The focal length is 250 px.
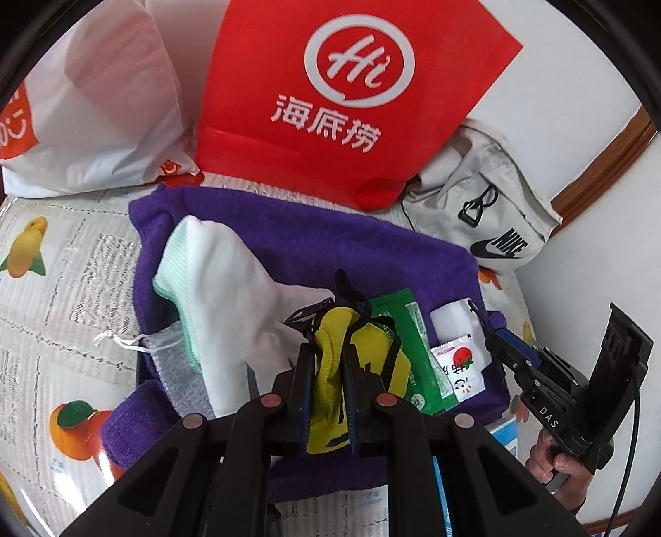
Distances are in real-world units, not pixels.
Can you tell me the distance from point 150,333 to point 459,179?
0.339 metres

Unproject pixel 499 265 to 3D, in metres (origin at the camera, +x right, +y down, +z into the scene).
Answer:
(0.298, -0.037, 0.362)

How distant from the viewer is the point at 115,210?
15.9 cm

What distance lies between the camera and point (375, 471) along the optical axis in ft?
0.424

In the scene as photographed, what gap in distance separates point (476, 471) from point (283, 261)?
19.2 cm

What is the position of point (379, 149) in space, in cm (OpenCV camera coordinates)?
(4.9, -12.9, 21.0)

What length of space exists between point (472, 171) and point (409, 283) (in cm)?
16.4

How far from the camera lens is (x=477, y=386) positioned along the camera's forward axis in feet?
0.674

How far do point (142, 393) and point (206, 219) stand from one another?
0.419 feet

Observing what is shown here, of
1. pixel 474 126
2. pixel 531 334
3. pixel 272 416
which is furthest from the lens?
pixel 531 334

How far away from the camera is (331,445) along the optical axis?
106 mm

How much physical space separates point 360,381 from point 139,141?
0.765ft

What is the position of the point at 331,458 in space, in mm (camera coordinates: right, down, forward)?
(3, 113, 140)

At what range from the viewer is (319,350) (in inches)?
4.32

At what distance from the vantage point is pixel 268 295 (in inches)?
5.73

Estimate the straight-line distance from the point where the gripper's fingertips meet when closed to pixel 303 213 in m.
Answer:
0.121

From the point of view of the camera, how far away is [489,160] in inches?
9.08

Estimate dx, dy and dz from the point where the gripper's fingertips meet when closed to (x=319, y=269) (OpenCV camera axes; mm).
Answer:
(-6, -50, 90)

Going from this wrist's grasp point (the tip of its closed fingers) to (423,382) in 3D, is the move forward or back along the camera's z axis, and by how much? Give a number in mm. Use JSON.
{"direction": "forward", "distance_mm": 71}

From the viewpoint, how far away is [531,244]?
32.8cm

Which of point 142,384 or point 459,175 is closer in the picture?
point 142,384

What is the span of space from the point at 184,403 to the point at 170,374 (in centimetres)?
1.7

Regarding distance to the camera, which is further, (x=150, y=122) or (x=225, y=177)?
(x=225, y=177)

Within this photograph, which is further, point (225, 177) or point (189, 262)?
point (225, 177)

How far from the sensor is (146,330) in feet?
0.370

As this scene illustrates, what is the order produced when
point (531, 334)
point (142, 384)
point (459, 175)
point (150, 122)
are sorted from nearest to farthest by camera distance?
point (142, 384)
point (150, 122)
point (459, 175)
point (531, 334)

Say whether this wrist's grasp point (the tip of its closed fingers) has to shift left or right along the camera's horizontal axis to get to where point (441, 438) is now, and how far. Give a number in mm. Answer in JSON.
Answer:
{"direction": "right", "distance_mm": 36}
